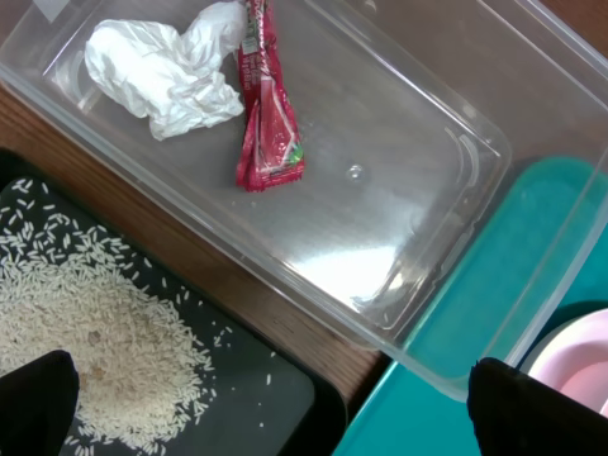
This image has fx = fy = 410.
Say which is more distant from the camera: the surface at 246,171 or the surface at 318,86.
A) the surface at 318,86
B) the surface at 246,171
A
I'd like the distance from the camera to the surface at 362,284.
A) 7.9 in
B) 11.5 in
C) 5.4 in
B
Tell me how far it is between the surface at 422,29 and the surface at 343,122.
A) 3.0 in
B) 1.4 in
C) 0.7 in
A
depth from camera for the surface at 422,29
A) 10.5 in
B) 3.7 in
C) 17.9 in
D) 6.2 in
A
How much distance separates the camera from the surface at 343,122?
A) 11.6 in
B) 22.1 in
A
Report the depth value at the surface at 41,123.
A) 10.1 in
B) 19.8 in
A
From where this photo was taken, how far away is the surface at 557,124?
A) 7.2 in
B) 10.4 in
B
